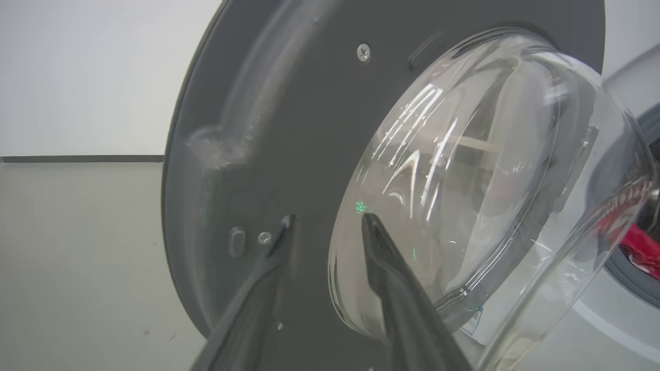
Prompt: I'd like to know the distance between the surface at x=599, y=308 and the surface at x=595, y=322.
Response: About 2.4 cm, straight-line.

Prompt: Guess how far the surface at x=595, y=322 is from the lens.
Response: The camera is 36.4 cm from the surface at x=595, y=322.

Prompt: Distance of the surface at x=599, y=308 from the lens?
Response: Estimated at 35.9 cm.

